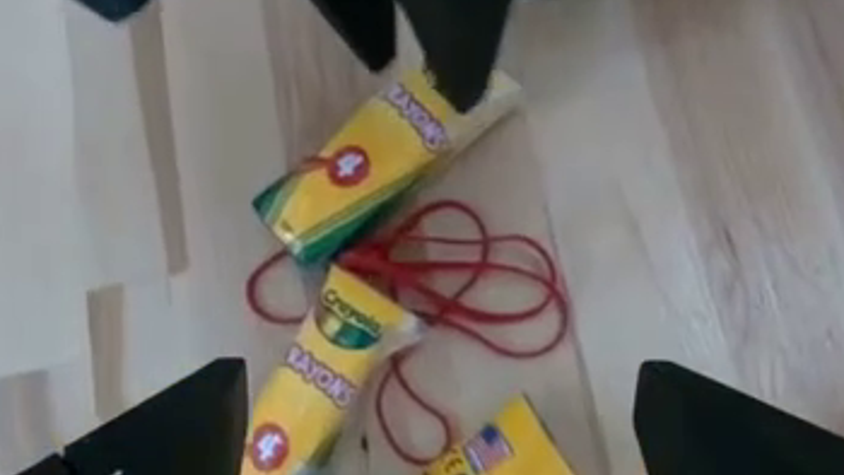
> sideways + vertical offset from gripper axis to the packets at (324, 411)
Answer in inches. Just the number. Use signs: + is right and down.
(-1.0, 3.0)
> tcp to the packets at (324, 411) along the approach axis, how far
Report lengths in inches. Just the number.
4.6
